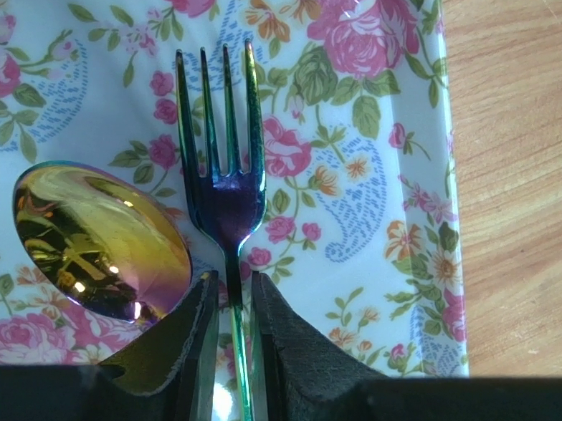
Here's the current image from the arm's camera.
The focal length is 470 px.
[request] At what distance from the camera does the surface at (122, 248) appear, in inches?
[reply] 4.7 in
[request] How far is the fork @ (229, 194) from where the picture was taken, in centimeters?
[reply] 13.6 cm
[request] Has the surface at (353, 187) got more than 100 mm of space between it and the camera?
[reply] Yep
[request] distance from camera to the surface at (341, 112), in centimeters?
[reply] 13.6 cm
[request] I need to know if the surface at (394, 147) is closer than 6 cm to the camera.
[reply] Nope
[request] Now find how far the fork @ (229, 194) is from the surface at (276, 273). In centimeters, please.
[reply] 3.4 cm
